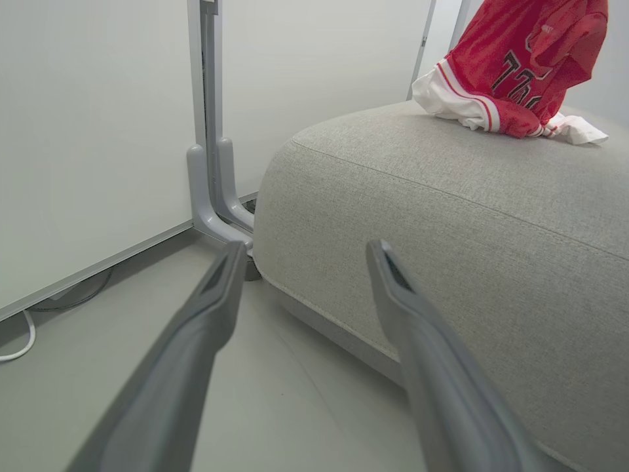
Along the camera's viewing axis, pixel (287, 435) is 17 inches out.
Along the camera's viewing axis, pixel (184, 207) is 26 inches out.
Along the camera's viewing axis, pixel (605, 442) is 11 inches out.
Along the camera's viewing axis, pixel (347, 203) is 15 inches out.
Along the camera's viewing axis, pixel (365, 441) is 17 inches out.
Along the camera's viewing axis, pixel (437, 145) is 15 inches out.
